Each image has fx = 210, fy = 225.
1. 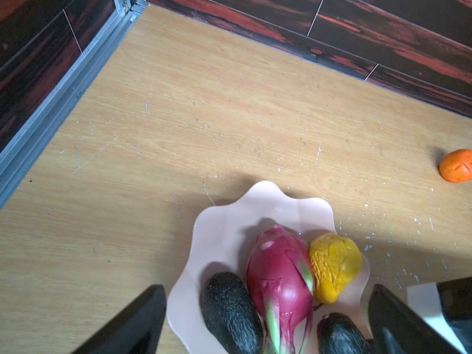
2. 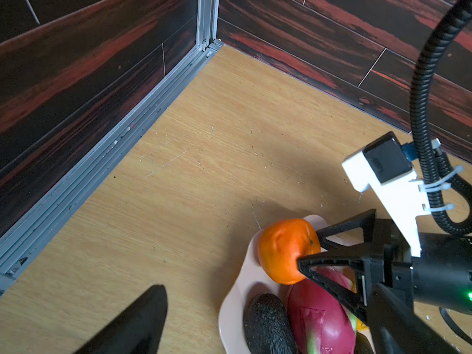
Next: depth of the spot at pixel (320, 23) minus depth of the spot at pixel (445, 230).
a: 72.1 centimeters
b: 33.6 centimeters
b
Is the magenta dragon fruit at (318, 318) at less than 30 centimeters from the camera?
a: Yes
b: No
a
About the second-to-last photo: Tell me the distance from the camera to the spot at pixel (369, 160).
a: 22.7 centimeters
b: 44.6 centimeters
b
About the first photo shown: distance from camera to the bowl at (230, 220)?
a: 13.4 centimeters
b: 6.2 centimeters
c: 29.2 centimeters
c
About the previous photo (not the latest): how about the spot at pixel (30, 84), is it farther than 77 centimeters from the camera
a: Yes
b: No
b
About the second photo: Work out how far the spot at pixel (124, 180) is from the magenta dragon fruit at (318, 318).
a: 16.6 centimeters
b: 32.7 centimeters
b
